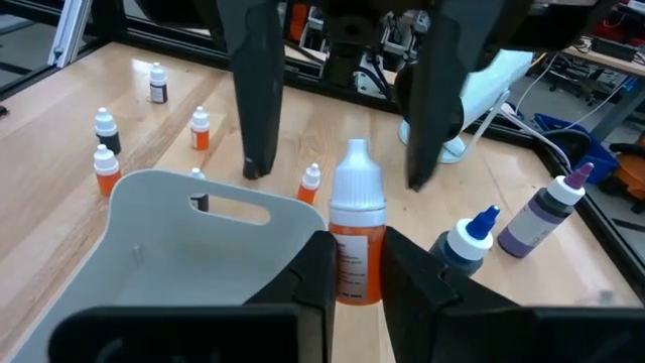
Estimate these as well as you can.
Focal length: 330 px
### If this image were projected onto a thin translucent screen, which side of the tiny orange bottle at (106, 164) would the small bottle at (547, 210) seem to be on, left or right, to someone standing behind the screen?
left

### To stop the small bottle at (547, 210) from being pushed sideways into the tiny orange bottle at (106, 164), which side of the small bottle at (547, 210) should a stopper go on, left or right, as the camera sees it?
left

